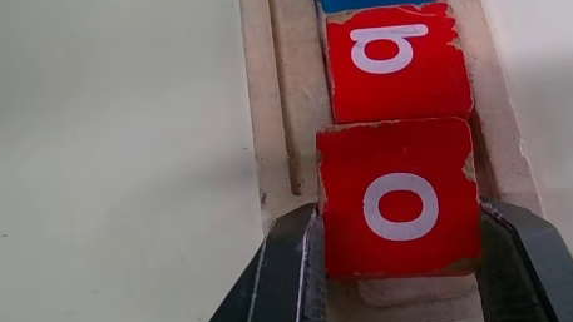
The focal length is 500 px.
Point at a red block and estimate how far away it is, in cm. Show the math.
Position in the image: (399, 197)
Opposite edges: (321, 204), (476, 194)
Size in pixels = √((476 − 321)² + (204 − 194)²) = 155 px
True size ≈ 3.0 cm
Depth = focal length × true size / size in pixels = 500 × 3.0 / 155 = 9.7 cm
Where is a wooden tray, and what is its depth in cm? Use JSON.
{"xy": [281, 15], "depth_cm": 12.9}
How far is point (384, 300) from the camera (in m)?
0.104
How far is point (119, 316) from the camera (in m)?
0.109
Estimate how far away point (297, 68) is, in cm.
12.3
